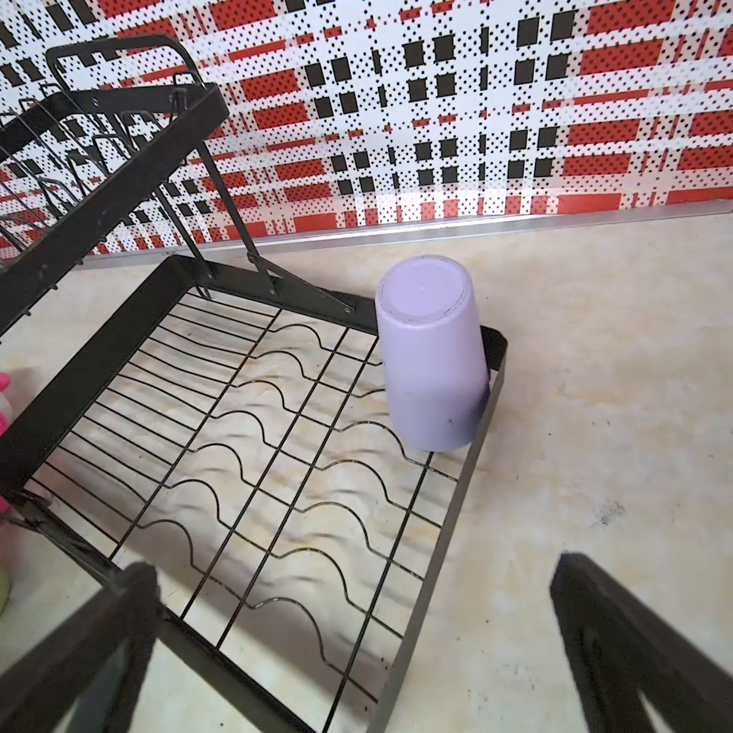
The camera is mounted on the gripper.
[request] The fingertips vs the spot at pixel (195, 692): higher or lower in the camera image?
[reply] higher
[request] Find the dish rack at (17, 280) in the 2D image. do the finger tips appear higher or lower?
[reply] lower
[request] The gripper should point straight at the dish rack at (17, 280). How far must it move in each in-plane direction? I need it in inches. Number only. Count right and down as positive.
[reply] [-6.4, -1.3]
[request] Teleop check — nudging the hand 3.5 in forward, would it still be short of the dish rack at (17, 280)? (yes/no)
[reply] yes
